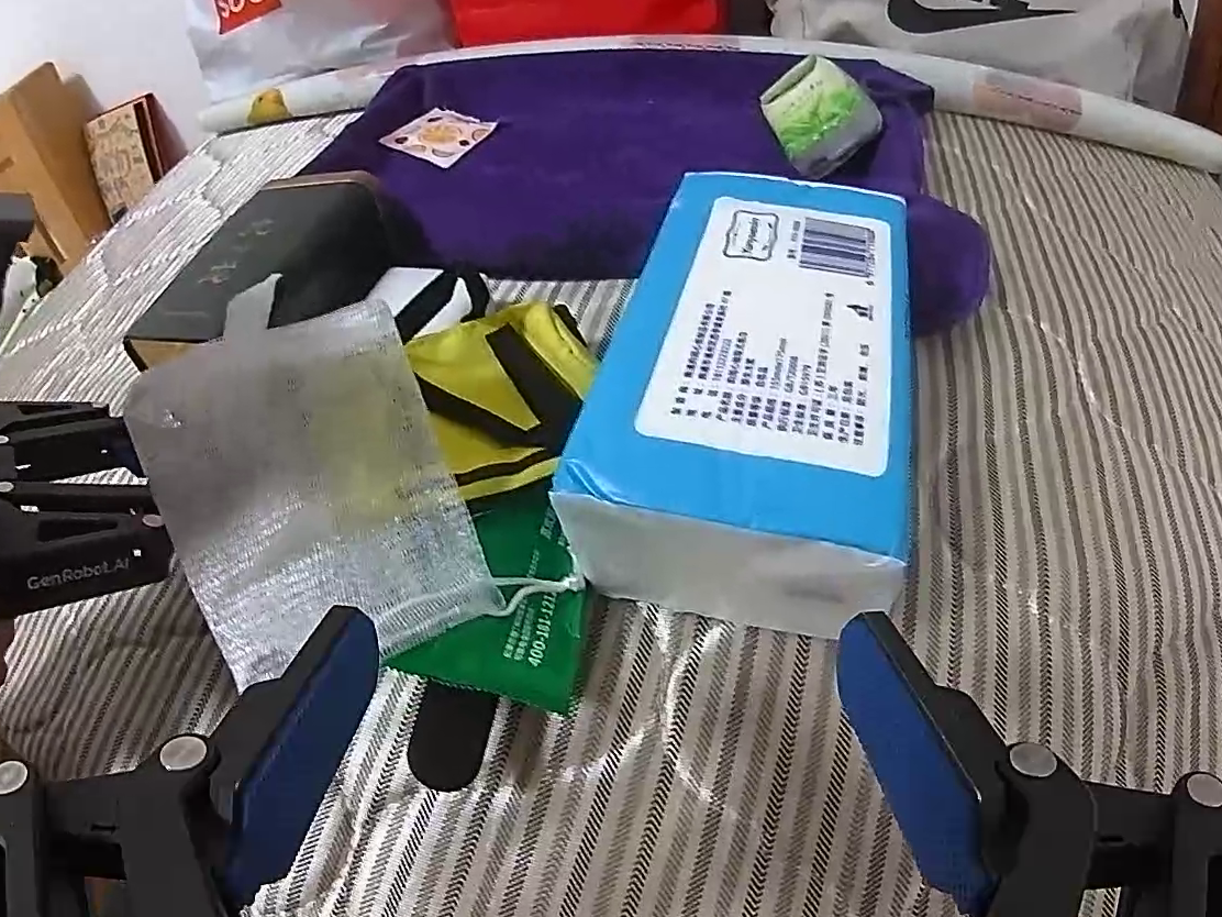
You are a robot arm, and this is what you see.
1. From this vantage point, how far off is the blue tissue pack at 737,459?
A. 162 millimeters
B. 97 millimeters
A.
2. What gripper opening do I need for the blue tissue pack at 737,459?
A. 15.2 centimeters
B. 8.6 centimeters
B.
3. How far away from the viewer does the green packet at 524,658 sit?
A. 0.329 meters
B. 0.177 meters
B.
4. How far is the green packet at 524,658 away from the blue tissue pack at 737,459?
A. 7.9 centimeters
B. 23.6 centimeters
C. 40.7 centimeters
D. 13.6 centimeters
A.
